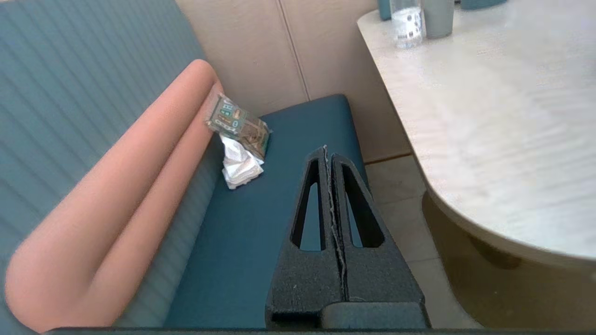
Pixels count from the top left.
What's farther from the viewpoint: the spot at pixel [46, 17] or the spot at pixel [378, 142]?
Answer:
the spot at pixel [378, 142]
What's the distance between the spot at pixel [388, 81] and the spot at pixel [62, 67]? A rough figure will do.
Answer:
about 69 cm
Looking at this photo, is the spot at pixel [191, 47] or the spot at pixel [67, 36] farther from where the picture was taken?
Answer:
the spot at pixel [191, 47]
